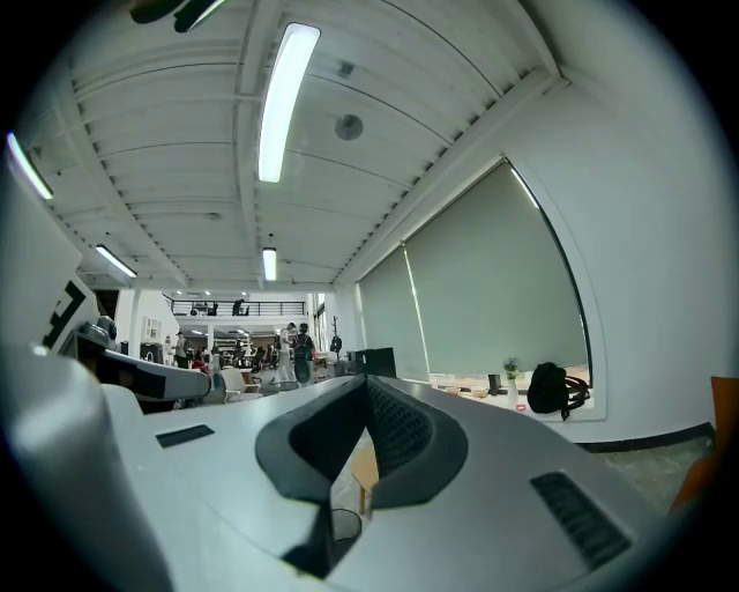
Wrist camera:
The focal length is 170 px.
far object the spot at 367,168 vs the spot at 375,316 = spot at 375,316
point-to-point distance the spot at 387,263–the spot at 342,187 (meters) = 1.45
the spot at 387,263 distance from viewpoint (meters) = 2.92
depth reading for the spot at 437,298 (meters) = 2.01
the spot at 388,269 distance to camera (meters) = 2.90
